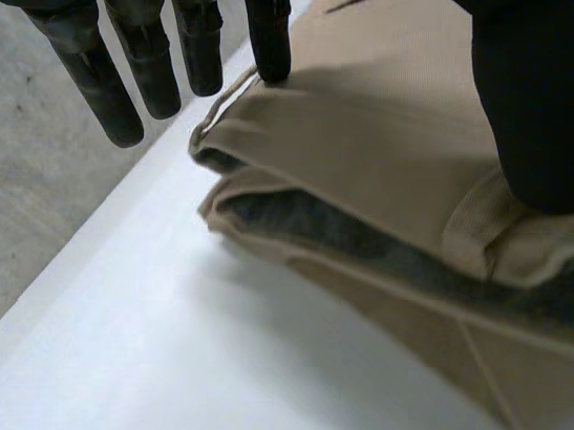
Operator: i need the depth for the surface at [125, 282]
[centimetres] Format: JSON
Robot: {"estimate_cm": 29.1}
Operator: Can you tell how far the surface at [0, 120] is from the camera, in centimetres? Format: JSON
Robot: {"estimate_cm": 49.1}
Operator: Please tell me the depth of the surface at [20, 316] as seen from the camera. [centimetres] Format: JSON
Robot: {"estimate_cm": 43.1}
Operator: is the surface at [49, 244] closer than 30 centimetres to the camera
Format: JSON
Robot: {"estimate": false}
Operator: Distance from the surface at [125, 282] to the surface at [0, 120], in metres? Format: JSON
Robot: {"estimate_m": 0.350}
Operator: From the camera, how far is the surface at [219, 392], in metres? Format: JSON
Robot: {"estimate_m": 0.159}
